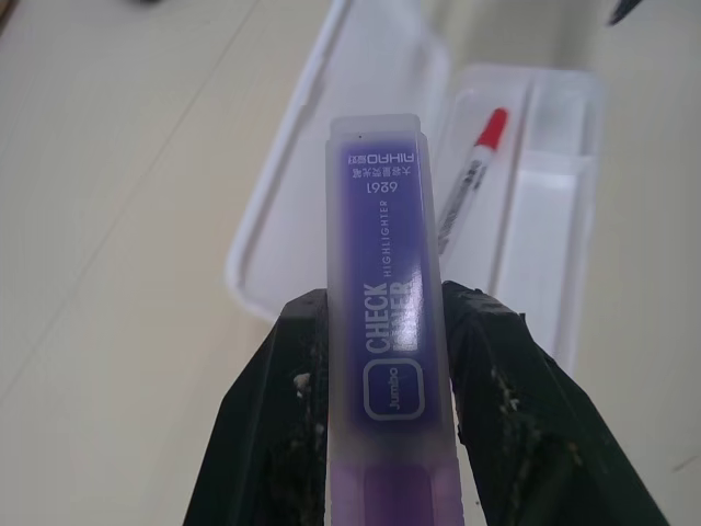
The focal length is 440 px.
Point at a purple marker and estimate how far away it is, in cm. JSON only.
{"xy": [395, 476], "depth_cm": 8.2}
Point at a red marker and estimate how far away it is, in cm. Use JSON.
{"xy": [468, 183], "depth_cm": 24.3}
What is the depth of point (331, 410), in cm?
8.7
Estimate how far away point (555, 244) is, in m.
0.231
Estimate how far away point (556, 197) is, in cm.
24.0
